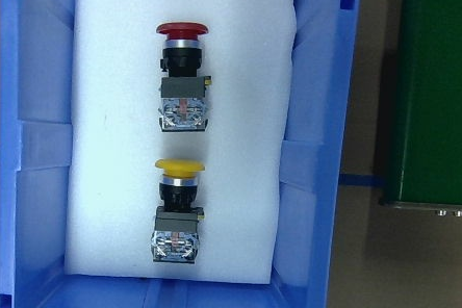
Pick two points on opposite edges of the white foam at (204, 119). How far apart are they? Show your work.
Actual size ≈ 16.8 cm
Edges: (73, 113), (285, 123)
Size in pixels = sqrt((285 - 73)^2 + (123 - 113)^2) = 212 px
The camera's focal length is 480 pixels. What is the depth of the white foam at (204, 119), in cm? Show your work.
Depth = focal length * actual size / size in pixels = 480 * 16.8 / 212 = 38.0 cm
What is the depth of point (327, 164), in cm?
28.3
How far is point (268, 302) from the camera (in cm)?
37.8
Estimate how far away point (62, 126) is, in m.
0.358
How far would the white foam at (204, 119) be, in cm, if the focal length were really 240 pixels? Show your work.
Depth = focal length * actual size / size in pixels = 240 * 16.8 / 212 = 19.0 cm
